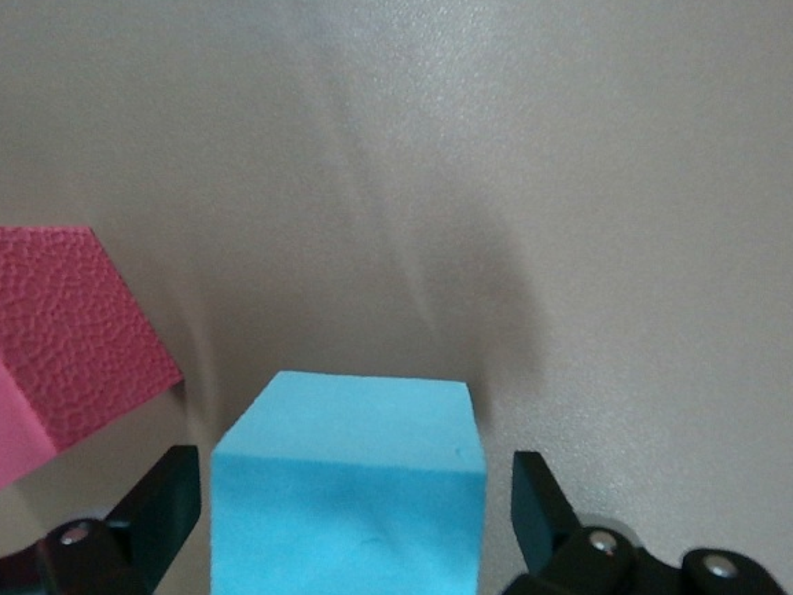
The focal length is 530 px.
> Is pulling the light blue cube @ (344, 458) to the right in the photo a way to move it away from the red cube @ (41, 341)?
yes
> After swapping the positions of the red cube @ (41, 341) and the light blue cube @ (344, 458) in an editor, which side of the light blue cube @ (344, 458) is the red cube @ (41, 341) on, right or left?
right
